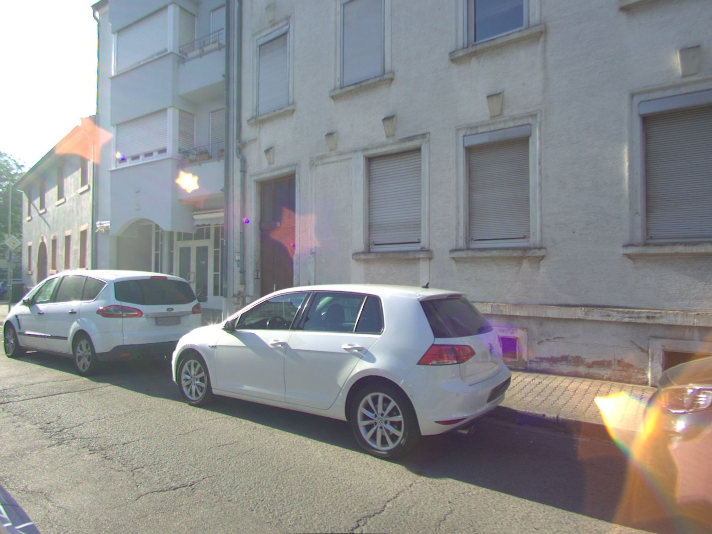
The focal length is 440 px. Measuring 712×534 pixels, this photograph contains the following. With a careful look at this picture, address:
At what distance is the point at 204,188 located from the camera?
11179 mm

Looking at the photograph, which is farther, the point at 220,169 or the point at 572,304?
the point at 220,169

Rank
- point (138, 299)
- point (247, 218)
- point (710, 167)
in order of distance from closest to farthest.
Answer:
1. point (710, 167)
2. point (138, 299)
3. point (247, 218)

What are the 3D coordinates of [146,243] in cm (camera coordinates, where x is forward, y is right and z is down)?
(1631, -783, -86)

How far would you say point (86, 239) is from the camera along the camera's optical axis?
1569 cm

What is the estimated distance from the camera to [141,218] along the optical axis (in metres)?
13.6

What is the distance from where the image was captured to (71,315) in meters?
6.90

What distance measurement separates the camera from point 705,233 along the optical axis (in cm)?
564

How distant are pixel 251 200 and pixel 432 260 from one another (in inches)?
189

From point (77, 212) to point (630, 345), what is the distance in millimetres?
18151

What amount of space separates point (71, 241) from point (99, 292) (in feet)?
43.2

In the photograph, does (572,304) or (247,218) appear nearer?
(572,304)

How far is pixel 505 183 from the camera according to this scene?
702 cm

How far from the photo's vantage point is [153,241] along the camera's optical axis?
49.1 feet

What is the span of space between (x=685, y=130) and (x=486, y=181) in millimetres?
2555

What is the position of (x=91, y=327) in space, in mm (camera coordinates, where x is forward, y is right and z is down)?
(6478, -3953, 877)

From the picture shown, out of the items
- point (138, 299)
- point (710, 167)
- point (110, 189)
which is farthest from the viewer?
point (110, 189)

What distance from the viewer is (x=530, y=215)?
6807 millimetres

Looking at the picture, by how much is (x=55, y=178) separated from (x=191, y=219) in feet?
39.3

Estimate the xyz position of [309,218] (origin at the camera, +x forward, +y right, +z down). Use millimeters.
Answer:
(9148, -976, -982)

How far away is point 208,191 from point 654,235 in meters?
9.38

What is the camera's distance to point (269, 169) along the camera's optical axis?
32.5 feet

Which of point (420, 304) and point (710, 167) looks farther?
point (710, 167)
